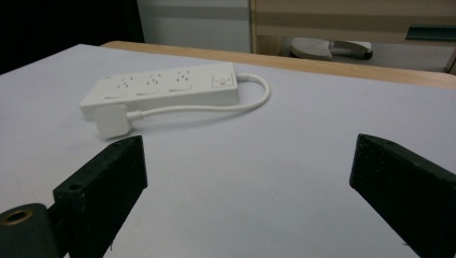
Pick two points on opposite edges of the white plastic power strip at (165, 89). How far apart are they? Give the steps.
Physical size ≈ 21.1 cm
Edge pixels: (84, 99), (237, 82)
Size in pixels = √((237 - 84)² + (99 - 82)²) = 154 px
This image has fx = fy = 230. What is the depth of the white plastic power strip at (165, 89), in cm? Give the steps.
Distance = focal length · physical size / size in pixels = 230 · 21.1 / 154 = 31.5 cm
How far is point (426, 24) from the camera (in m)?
1.099
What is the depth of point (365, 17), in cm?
120.3
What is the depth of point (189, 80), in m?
0.332
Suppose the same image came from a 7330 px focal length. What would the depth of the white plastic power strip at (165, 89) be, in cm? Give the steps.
Distance = focal length · physical size / size in pixels = 7330 · 21.1 / 154 = 1004.3 cm
